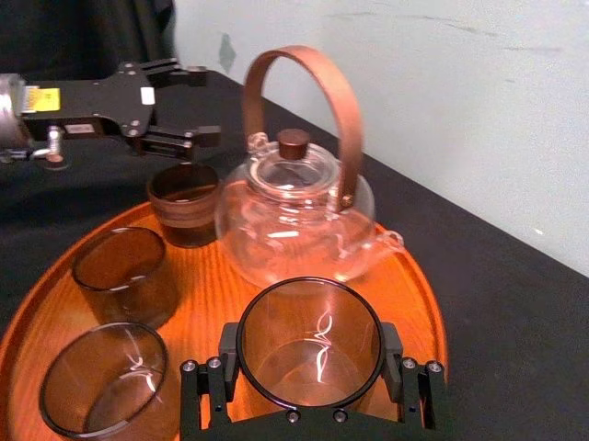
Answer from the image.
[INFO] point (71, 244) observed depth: 0.367 m
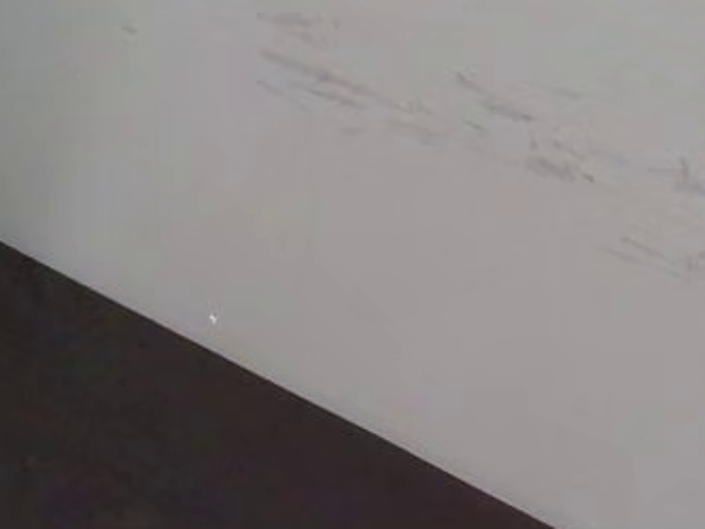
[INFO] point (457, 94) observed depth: 0.410 m
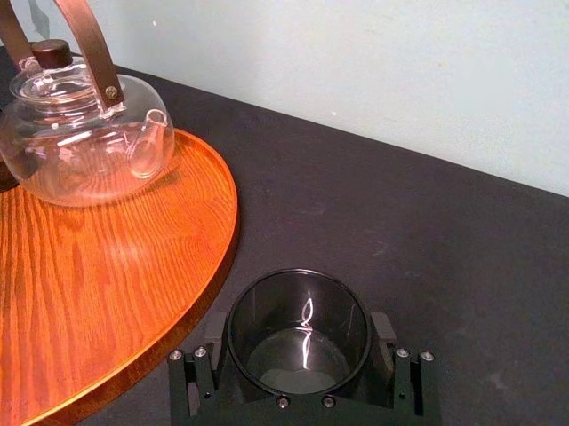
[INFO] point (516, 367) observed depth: 0.205 m
